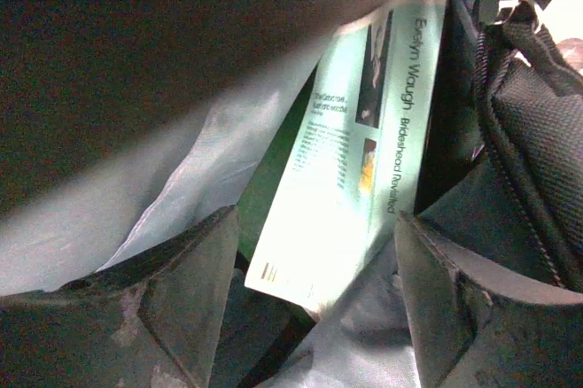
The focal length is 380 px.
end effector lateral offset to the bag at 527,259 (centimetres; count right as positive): 5.9
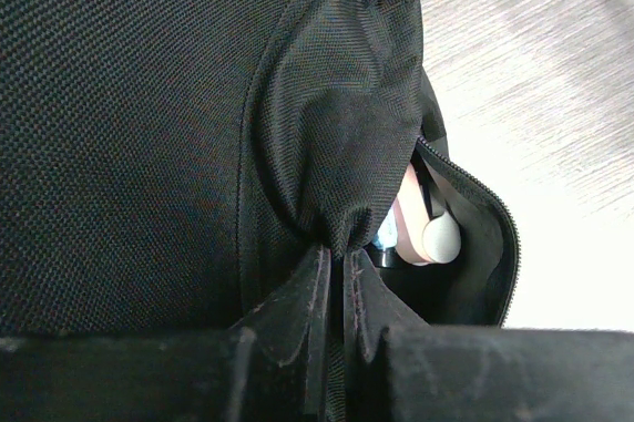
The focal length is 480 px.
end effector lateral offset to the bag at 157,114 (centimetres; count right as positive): -4.3
